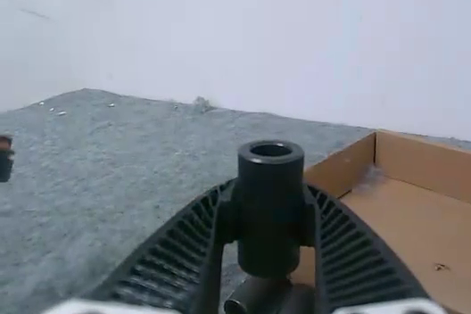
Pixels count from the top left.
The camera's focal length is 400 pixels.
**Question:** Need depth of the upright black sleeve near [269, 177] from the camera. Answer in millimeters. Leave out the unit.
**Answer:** 110

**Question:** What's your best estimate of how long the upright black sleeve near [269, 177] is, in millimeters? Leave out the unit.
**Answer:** 40

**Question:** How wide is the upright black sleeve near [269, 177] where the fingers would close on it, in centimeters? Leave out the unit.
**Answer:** 2.1

